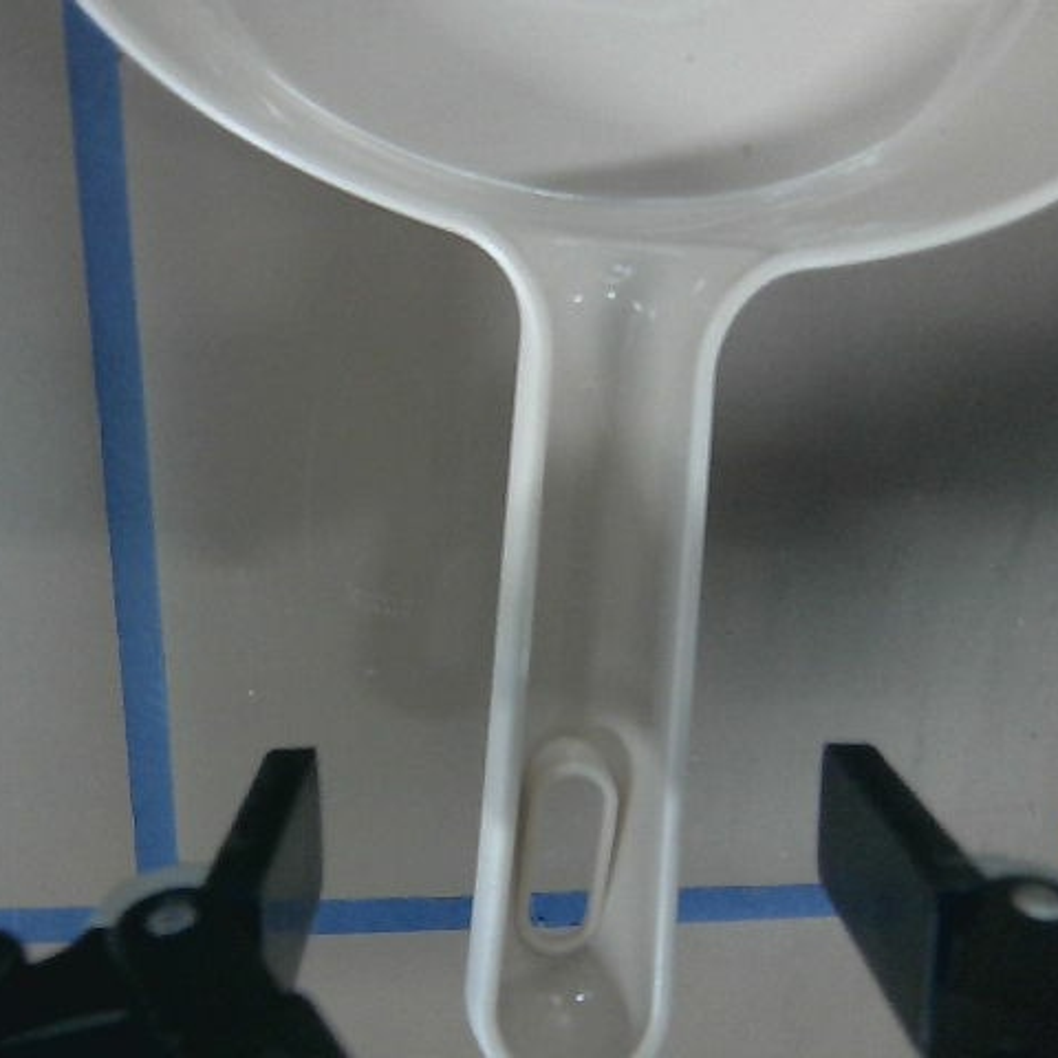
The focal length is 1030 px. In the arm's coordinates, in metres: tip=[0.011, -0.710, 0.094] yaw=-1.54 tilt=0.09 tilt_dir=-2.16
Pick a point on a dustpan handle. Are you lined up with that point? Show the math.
Dustpan handle: pixel (600, 664)
Going straight down, the gripper lands at: (543, 669)
Gap right in the picture: about 0.012 m
Gap up in the picture: about 0.000 m
Picture right, in the arm's axes = (cos(yaw), sin(yaw)) = (cos(-1.54), sin(-1.54)) = (0.031, -1.000)
Picture up, in the arm's axes = (-sin(yaw), cos(yaw)) = (1.000, 0.031)
Move = gap right * picture right + gap up * picture up = 0.012 * (0.031, -1.000) + 0.000 * (1.000, 0.031) = (0.000, -0.012) m
Goal = tip + move = (0.011, -0.710) + (0.000, -0.012) = (0.011, -0.722) m
Length of the move = sqrt(0.000^2 + (-0.012)^2) = 0.012 m
Lined up (within 0.02 m)? 0.012 < 0.02, so yes
